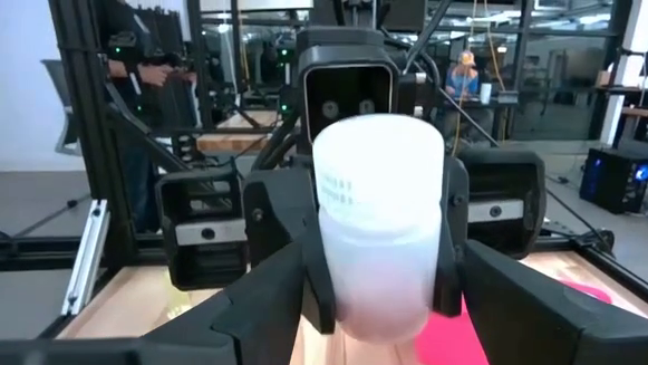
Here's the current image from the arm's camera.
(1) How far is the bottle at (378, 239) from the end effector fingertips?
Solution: 24 mm
